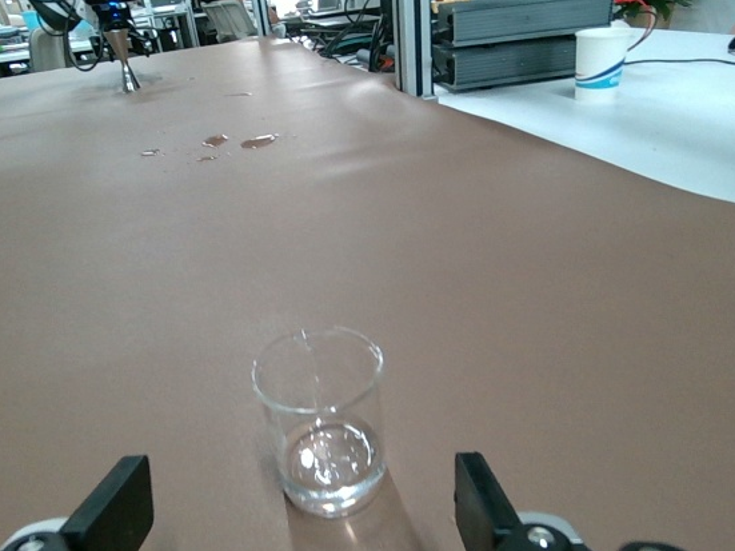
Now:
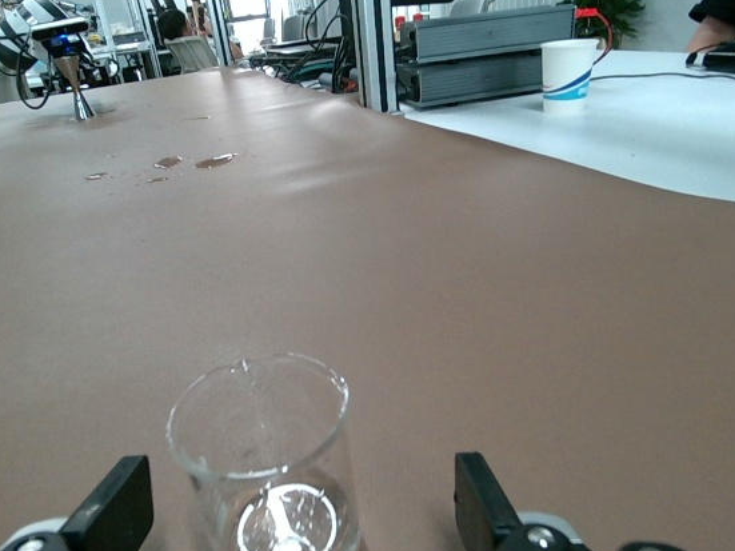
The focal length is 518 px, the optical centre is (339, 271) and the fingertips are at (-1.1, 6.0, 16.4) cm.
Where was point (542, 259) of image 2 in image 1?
[555, 252]
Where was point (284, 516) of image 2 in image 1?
[327, 449]
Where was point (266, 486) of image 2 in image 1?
[315, 426]
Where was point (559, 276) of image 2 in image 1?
[569, 269]
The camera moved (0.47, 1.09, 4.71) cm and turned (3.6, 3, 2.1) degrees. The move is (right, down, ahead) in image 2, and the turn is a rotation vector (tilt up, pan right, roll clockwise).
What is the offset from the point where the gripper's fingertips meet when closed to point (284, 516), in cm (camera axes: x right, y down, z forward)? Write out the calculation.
Same point in image 1: (327, 449)
Lens distortion: small, but the parallax is too slight for a reliable depth
Depth ≈ 16.5 cm
Right of the camera = (x - centre x) * depth / focal length = (284 - 339) * 16.5 / 518 = -1.8 cm
Down from the camera = (y - centre y) * depth / focal length = (516 - 271) * 16.5 / 518 = 7.8 cm
Offset = (right, down, depth) - fingertips = (-1.8, 7.8, 16.5) - (-1.1, 6.0, 16.4) = (-0.7, 1.8, 0.1) cm
Is that point where the fingertips would close? no
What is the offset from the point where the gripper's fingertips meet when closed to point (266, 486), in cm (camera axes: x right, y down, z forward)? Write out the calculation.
Same point in image 1: (315, 426)
Lens distortion: small
Without the rotation = (315, 426) rotated by (-3.6, -3, -2.1) degrees = (293, 464)
Disparity in x = 293 - 266 = 27 px
Pixels from centre = 293 - 339 = -46 px
Depth = (focal length * move right - pixels from centre * move ahead) / disparity = (518 * 0.47 - (-46) * 4.71) / 27 = (243.46 - (-216.66)) / 27 = 460.12 / 27 = 17.0 cm
Right of the camera = (x - centre x) * depth / focal length = (266 - 339) * 17.0 / 518 = -2.4 cm
Down from the camera = (y - centre y) * depth / focal length = (486 - 271) * 17.0 / 518 = 7.1 cm
Offset = (right, down, depth) - fingertips = (-2.4, 7.1, 17.0) - (-1.1, 6.0, 16.4) = (-1.3, 1.1, 0.6) cm
Is that point where the fingertips would close? maybe
